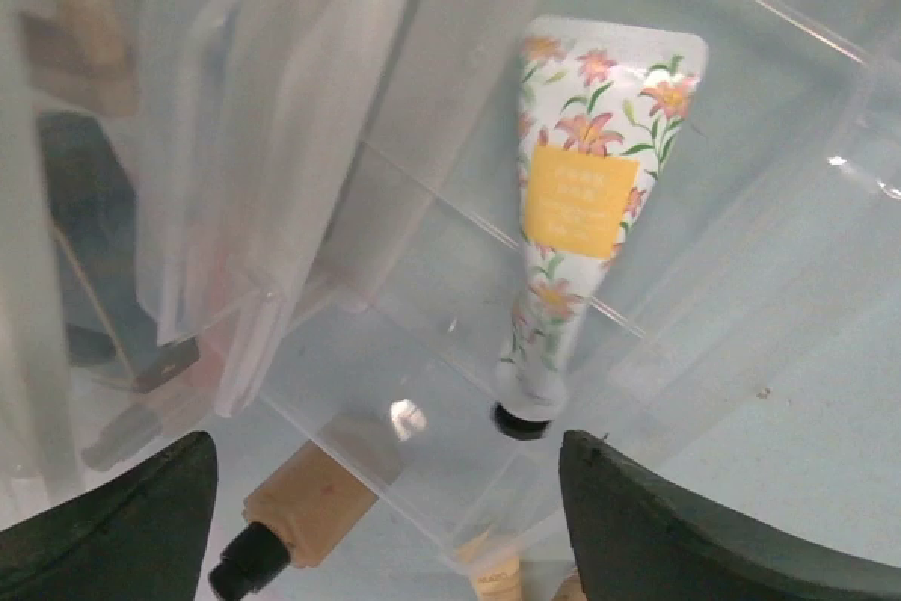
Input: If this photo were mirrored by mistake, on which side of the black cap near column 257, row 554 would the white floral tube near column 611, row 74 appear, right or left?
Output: Left
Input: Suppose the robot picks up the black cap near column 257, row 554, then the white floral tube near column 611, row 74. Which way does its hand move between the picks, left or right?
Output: Right
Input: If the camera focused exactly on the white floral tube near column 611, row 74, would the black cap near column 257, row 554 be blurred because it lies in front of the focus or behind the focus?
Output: Behind the focus
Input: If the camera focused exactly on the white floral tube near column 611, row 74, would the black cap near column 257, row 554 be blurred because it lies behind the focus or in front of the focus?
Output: Behind the focus
